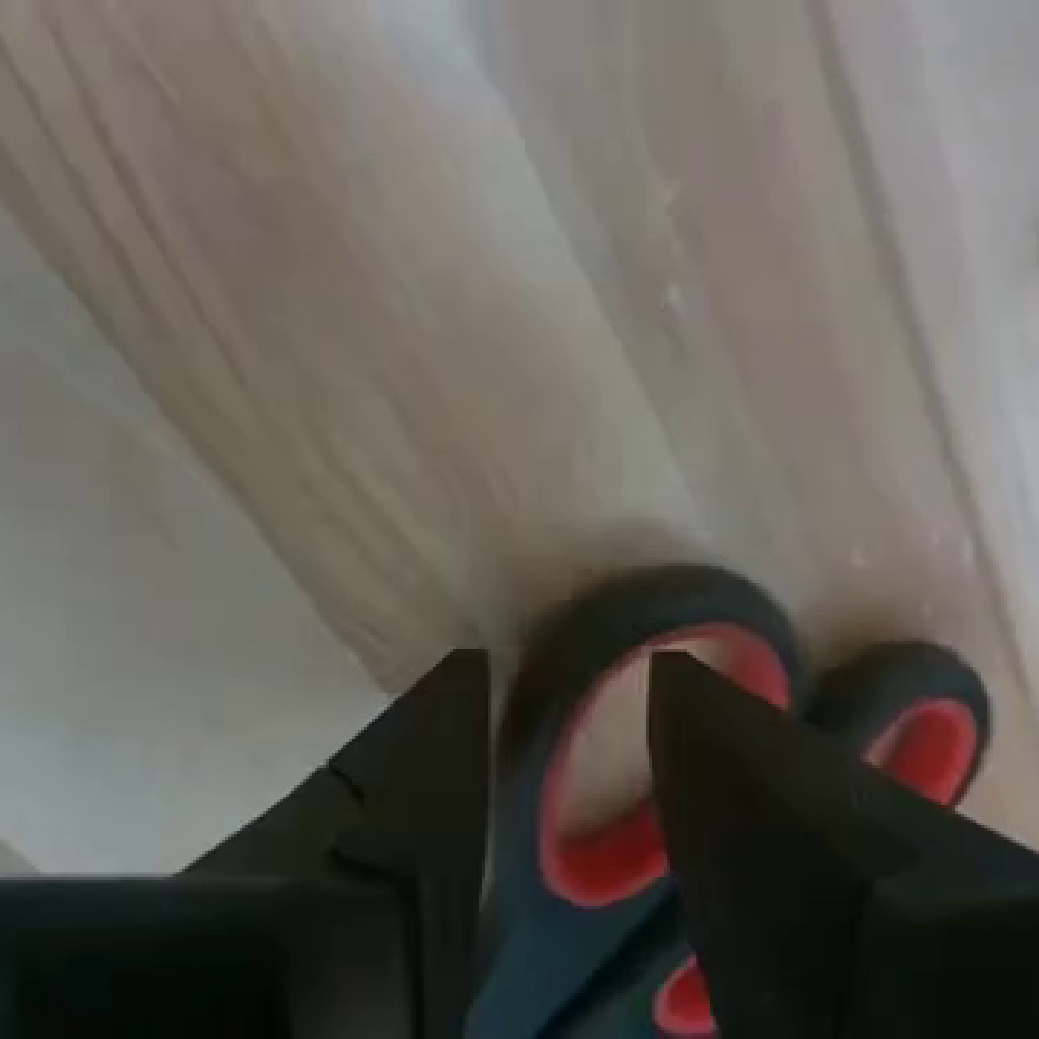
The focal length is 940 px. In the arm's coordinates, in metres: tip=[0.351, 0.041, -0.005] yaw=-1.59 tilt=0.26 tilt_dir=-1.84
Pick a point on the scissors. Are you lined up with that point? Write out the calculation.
Scissors: at (555, 942)
Spot straight below the gripper: (568, 669)
Gap right in the picture ≈ -0.001 m
Gap up in the picture ≈ -0.041 m
Picture right, in the arm's axes = (cos(yaw), sin(yaw)) = (cos(-1.59), sin(-1.59)) = (-0.019, -1.000)
Picture up, in the arm's axes = (-sin(yaw), cos(yaw)) = (1.000, -0.019)
Move = gap right · picture right + gap up · picture up = -0.001 · (-0.019, -1.000) + (-0.041) · (1.000, -0.019) = (-0.041, 0.002) m
Goal = tip + move = (0.351, 0.041) + (-0.041, 0.002) = (0.310, 0.043) m
Distance to move = √((-0.041)² + 0.002²) = 0.041 m
Lined up (within 0.02 m)? 0.041 ≥ 0.02, so no
